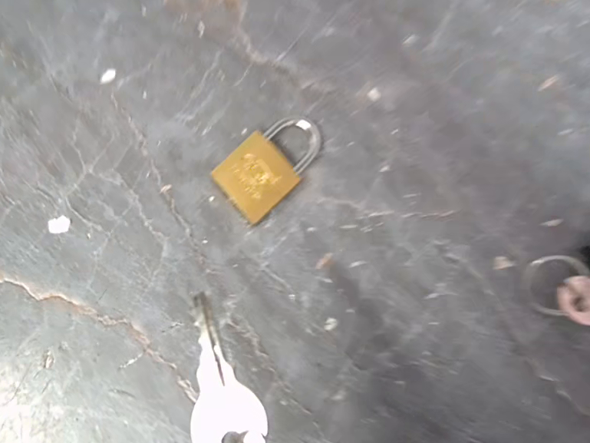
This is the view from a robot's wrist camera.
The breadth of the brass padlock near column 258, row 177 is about 1.0 inches.
